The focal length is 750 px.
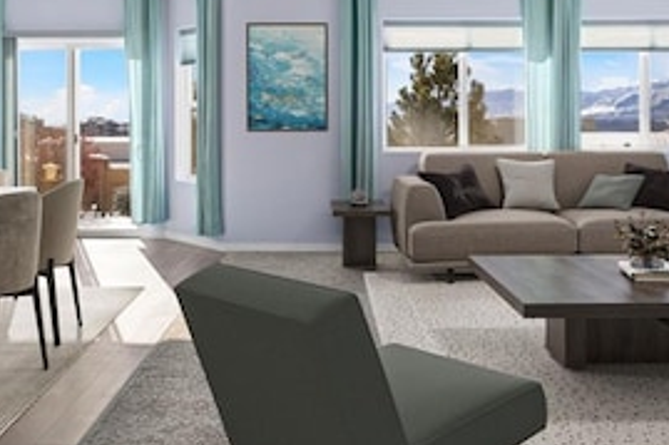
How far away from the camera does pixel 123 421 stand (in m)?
3.06

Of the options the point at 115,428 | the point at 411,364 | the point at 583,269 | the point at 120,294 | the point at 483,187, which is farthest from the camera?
the point at 483,187

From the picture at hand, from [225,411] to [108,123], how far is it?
6025 millimetres

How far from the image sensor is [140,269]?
598cm

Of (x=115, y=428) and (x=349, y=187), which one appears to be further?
(x=349, y=187)

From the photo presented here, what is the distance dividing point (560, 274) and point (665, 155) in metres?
3.48

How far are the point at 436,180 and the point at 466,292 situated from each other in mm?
1016

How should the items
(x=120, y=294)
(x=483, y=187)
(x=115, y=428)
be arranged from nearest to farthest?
(x=115, y=428), (x=120, y=294), (x=483, y=187)

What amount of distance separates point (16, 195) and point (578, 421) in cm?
258

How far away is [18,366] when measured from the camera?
3.68 m

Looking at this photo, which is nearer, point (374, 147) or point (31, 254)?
point (31, 254)

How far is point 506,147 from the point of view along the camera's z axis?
690 centimetres

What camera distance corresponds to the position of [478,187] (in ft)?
20.0

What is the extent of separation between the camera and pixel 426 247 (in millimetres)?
5474

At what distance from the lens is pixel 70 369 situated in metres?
3.67

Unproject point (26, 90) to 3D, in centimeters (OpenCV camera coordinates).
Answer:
(-313, -135, 746)

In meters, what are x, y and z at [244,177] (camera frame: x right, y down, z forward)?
(-0.81, -0.42, 6.77)

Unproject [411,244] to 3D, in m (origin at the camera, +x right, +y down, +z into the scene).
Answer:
(0.55, 0.14, 5.51)

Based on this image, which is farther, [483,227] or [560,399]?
[483,227]

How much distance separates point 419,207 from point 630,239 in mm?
2053

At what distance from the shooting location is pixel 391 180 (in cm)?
680

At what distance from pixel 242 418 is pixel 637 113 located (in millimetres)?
5822

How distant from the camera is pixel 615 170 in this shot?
6.28m
